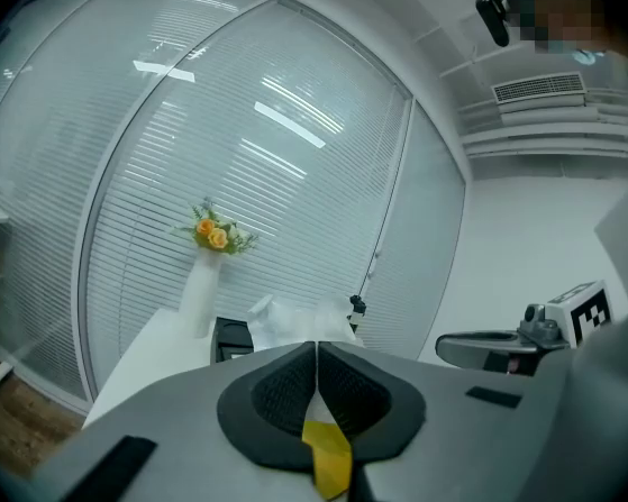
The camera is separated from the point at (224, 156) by 46.6 centimetres.
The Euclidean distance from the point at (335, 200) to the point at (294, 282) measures 36.3 centimetres.
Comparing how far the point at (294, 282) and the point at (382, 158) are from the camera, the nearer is the point at (294, 282).
